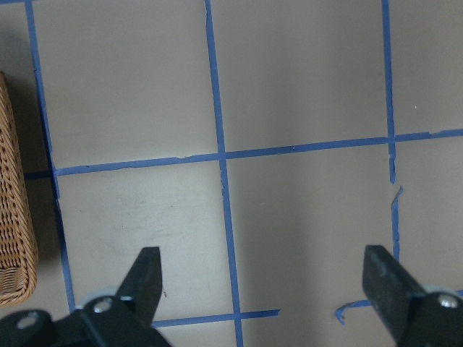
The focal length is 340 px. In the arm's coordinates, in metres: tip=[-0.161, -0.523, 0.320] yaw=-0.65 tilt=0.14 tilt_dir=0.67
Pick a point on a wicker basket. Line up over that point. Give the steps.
Wicker basket: at (18, 246)
Where the gripper would land: (243, 183)
Gap right in the image ≈ -0.312 m
Gap up in the image ≈ -0.080 m
Image right, in the arm's axes = (cos(yaw), sin(yaw)) = (cos(-0.65), sin(-0.65)) = (0.796, -0.605)
Image up, in the arm's axes = (-sin(yaw), cos(yaw)) = (0.605, 0.796)
Move = gap right × image right + gap up × image up = -0.312 × (0.796, -0.605) + (-0.080) × (0.605, 0.796) = (-0.297, 0.125) m
Target = tip + move = (-0.161, -0.523) + (-0.297, 0.125) = (-0.458, -0.398) m
Distance to move = √((-0.297)² + 0.125²) = 0.322 m
Lined up already (within 0.02 m)? 0.322 ≥ 0.02, so no
